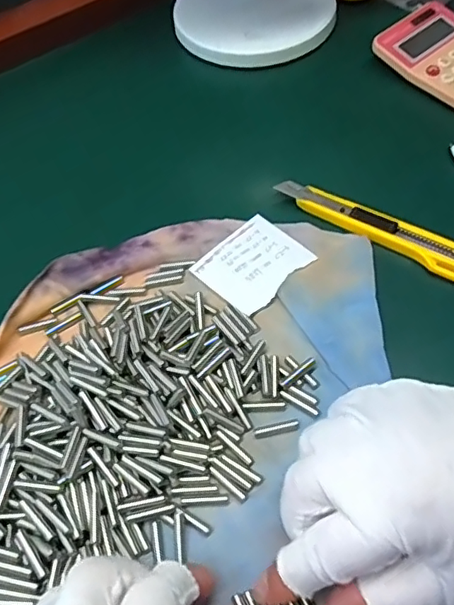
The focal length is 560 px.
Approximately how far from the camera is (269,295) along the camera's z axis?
32.4 centimetres

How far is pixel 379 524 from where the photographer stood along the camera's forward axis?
7.67 inches

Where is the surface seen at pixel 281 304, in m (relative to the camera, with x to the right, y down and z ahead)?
(0.031, 0.001, 0.322)

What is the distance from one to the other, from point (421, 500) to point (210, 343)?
0.145m

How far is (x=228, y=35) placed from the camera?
0.454 m

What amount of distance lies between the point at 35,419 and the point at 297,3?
38.7 cm

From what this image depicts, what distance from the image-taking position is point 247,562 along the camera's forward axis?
251 millimetres

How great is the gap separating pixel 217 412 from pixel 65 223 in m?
0.405

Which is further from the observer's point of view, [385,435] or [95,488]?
[95,488]

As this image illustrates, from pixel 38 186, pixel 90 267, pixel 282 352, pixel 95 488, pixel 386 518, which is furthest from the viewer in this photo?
pixel 38 186

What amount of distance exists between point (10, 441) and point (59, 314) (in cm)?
8.4

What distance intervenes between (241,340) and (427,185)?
0.188 meters

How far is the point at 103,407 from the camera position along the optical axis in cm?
28.4

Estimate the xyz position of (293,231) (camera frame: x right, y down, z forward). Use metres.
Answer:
(0.041, -0.044, 0.350)

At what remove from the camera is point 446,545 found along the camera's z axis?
192 mm

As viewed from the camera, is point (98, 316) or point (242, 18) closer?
point (98, 316)

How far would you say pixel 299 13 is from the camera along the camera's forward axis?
0.454 meters

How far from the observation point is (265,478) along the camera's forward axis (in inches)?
10.67

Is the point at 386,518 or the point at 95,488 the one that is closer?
the point at 386,518

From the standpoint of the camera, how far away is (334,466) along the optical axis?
21.1 centimetres

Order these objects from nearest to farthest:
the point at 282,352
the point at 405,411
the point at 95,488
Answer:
the point at 405,411
the point at 95,488
the point at 282,352

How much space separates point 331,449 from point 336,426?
13 millimetres

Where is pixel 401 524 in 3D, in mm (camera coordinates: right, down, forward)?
(60, 77, 192)
